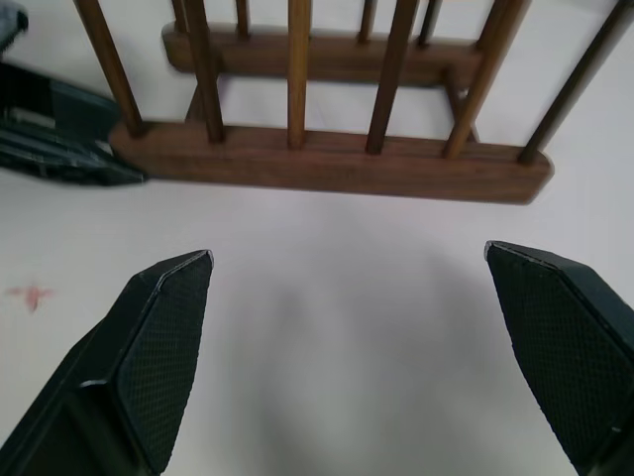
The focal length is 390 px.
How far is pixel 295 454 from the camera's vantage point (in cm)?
12.3

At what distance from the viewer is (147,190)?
0.192 metres

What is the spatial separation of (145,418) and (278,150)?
14.0cm

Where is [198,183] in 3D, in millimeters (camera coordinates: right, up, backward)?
(-57, 27, -197)

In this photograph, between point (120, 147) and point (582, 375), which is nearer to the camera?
point (582, 375)

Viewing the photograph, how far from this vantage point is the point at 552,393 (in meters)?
0.074

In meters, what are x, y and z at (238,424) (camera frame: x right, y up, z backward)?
(-0.024, -0.061, -0.126)

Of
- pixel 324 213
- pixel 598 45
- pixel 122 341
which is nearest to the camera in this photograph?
pixel 122 341

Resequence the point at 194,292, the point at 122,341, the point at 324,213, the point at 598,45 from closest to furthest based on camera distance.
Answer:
the point at 122,341 < the point at 194,292 < the point at 598,45 < the point at 324,213

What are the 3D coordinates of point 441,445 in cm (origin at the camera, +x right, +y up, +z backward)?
(4.0, -6.5, -12.0)

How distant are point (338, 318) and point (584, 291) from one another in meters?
0.094

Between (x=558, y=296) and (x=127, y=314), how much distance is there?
0.079m

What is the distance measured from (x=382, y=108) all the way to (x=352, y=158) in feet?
0.092

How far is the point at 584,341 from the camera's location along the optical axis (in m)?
0.067

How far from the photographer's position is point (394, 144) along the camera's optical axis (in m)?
0.183

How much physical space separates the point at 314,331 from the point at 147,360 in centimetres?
9.0

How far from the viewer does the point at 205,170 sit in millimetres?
188

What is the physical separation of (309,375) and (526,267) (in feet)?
0.274

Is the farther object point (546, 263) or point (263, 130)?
point (263, 130)

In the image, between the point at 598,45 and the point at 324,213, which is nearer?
the point at 598,45

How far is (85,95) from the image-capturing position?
0.619 feet

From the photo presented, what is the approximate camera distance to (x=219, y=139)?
182 millimetres

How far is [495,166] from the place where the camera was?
17.6cm
